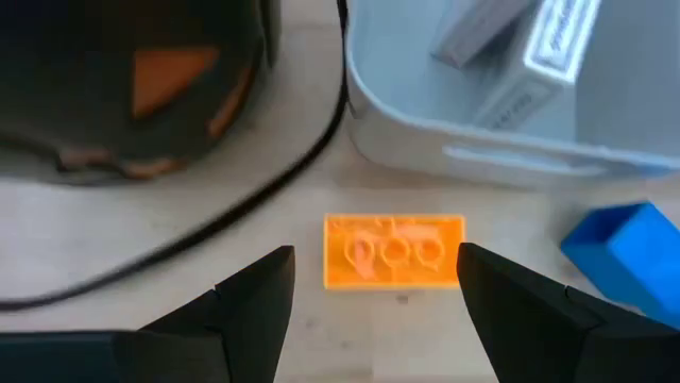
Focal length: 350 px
1. Tell me how far into the scene the blue block at column 627, row 253 sits, measured from the camera. Give it in cm.
14.9 cm.
2. Depth estimate for the spot at pixel column 641, row 266, please. Give it in cm.
14.8 cm.
3. The spot at pixel column 429, row 194 is further than the orange block at column 393, row 252 by how much (cm)?
2.4 cm.
